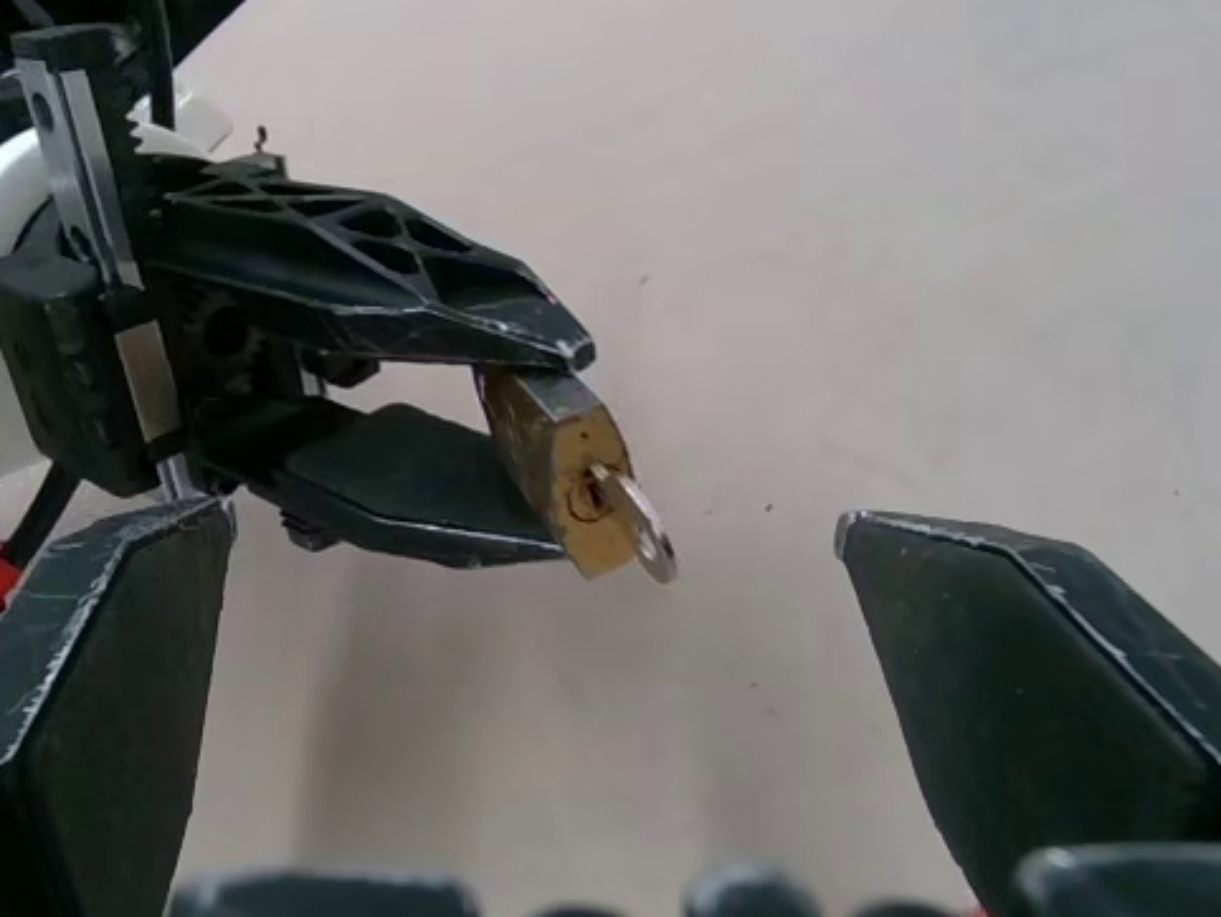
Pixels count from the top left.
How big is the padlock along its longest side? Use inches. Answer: About 1.2 in.
